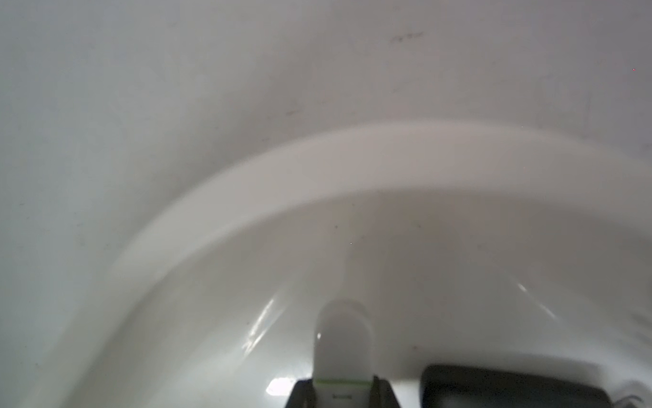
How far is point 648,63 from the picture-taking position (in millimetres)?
79

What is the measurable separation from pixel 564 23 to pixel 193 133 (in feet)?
0.337

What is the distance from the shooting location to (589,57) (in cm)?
8.0

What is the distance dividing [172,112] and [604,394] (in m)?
0.148

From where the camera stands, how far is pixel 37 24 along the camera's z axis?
98mm

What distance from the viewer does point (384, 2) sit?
0.085 metres

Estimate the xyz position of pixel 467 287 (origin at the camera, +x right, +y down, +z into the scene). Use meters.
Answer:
(0.043, 0.024, 0.097)

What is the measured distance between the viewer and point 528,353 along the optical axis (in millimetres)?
98

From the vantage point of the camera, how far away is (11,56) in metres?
0.101

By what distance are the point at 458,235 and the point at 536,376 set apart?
4.7 centimetres

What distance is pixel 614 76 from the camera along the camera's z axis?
0.080 meters

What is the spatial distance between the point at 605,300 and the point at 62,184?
17.1cm

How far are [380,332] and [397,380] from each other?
1.7 cm

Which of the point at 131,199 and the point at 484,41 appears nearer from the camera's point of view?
the point at 484,41

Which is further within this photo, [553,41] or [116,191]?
[116,191]

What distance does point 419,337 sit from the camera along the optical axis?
0.102 m

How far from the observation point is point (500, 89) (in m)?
0.085

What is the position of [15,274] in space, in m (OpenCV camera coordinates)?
(-0.109, 0.023, 0.114)

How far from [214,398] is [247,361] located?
0.020m

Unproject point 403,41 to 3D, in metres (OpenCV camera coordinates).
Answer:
(0.021, -0.040, 0.086)
